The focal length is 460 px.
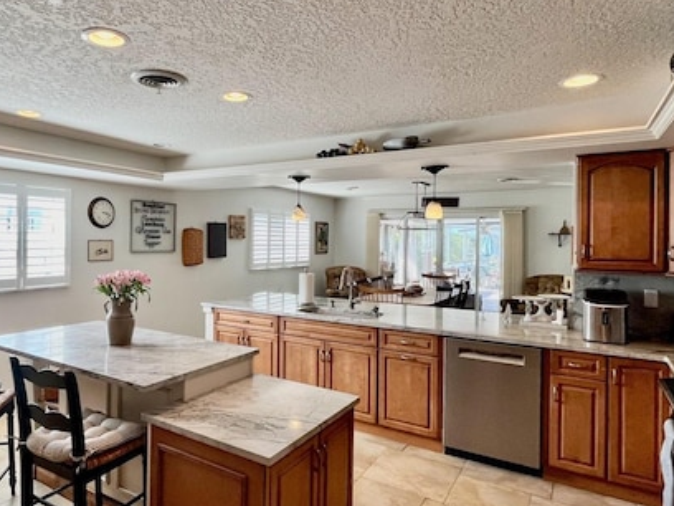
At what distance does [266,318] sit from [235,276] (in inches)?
87.4

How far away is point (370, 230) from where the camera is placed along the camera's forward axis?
28.7ft

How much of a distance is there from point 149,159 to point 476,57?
3330 mm

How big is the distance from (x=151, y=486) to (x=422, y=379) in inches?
86.6

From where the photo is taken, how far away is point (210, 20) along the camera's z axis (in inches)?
69.2

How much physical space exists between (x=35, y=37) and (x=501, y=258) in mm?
7294

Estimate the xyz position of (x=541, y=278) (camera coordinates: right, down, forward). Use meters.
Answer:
(3.04, 0.37, 7.52)

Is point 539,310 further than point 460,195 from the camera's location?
No

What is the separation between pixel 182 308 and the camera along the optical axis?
544 cm

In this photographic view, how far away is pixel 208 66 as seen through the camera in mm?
2245

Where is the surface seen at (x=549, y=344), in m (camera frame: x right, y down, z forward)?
(1.34, 0.59, 3.21)

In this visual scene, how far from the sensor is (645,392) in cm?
304

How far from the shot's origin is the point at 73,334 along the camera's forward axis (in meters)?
2.82

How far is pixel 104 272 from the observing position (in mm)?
4506

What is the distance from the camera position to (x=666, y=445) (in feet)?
7.47

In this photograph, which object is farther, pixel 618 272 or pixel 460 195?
pixel 460 195

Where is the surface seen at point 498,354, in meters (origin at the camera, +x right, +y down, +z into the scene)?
(1.07, 0.69, 3.35)

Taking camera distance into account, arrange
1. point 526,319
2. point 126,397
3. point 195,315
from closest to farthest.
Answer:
point 126,397, point 526,319, point 195,315

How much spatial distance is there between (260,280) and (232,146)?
9.98ft

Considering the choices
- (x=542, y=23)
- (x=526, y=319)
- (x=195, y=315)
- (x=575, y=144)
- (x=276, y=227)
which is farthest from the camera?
(x=276, y=227)

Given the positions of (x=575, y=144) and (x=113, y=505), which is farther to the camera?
(x=575, y=144)

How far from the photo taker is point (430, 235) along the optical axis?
844 centimetres

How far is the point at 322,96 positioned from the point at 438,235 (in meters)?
5.93
